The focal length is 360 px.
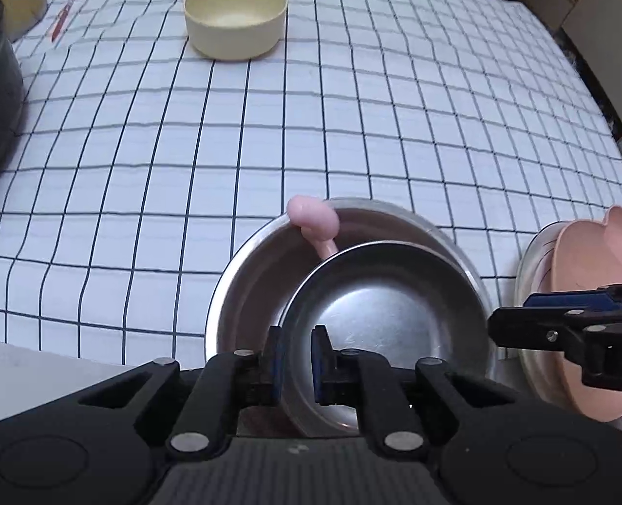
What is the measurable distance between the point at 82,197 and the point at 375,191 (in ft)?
0.82

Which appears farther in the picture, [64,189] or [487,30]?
[487,30]

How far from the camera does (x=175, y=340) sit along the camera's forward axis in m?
0.23

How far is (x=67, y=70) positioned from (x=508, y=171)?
502 mm

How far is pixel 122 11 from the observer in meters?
0.35

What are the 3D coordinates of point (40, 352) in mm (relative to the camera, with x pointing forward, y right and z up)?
(212, -203, -77)

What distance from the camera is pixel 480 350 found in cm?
16.6

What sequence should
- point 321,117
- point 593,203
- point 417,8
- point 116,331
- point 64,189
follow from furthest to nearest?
point 417,8 > point 593,203 > point 321,117 > point 64,189 > point 116,331

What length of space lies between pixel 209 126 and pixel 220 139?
19 millimetres

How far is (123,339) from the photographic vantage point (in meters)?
0.23

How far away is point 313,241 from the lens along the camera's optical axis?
0.21 meters

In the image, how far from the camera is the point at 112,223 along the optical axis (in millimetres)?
258

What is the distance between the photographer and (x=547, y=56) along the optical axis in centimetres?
47.3

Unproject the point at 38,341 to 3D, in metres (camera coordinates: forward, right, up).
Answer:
(0.214, -0.206, -0.069)

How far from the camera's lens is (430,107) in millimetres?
356

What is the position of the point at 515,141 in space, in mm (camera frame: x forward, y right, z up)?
(362, 239, 127)

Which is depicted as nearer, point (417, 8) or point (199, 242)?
point (199, 242)

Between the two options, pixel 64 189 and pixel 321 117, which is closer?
pixel 64 189

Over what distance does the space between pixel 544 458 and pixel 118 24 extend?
51.8 centimetres

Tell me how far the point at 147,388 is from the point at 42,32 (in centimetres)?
53.2

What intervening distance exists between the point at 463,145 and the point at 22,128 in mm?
464

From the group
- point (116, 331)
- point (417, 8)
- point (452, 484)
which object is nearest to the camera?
point (452, 484)

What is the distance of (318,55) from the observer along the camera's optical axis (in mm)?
358
